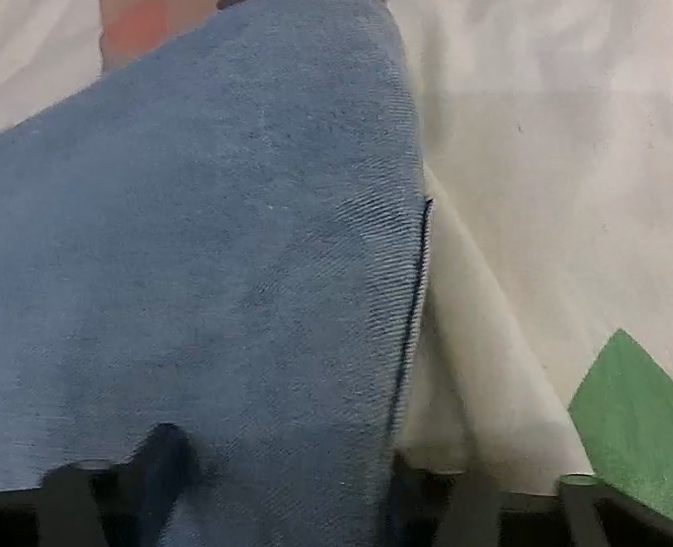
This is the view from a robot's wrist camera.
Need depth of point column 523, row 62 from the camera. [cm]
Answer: About 17.1 cm
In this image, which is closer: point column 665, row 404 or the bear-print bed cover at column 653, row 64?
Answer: Point column 665, row 404
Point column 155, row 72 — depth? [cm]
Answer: About 17.0 cm
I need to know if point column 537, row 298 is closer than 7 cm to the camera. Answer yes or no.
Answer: No
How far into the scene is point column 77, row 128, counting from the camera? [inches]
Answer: About 7.3 in
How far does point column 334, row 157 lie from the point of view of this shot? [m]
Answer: About 0.131 m
